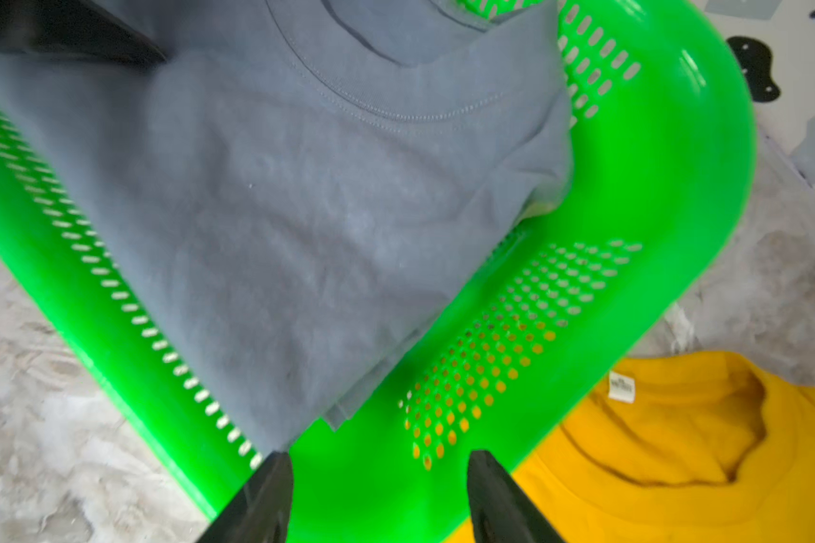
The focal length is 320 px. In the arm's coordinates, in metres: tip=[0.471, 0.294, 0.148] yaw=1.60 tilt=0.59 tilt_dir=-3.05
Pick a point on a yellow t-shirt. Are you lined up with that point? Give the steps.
Yellow t-shirt: pixel (692, 478)
Where the gripper would land: (391, 396)
Offset right in the image ≈ 0.177 m
Offset up in the image ≈ -0.042 m
Image right, in the arm's axes = (cos(yaw), sin(yaw)) = (cos(1.60), sin(1.60)) = (-0.029, 1.000)
Image up, in the arm's axes = (-sin(yaw), cos(yaw)) = (-1.000, -0.029)
Move = offset right × image right + offset up × image up = 0.177 × (-0.029, 1.000) + (-0.042) × (-1.000, -0.029) = (0.037, 0.178) m
Goal = tip + move = (0.471, 0.294) + (0.037, 0.178) = (0.508, 0.472) m
Length of the move = √(0.037² + 0.178²) = 0.182 m
Lined up (within 0.02 m)? 0.182 ≥ 0.02, so no
